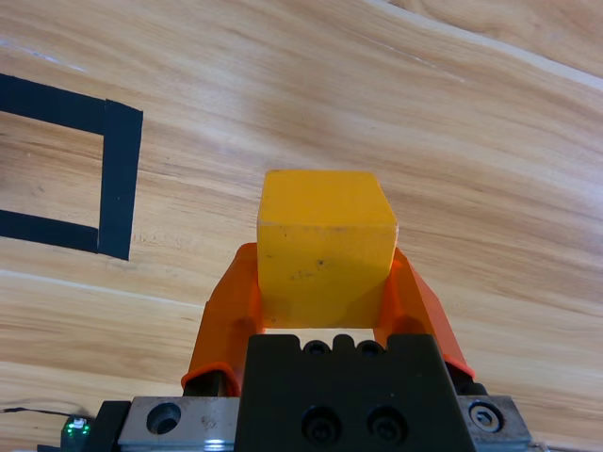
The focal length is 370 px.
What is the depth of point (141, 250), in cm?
24.6
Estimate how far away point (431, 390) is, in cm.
7.0
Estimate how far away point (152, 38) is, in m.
0.185
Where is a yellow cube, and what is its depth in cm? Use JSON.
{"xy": [327, 225], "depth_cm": 10.6}
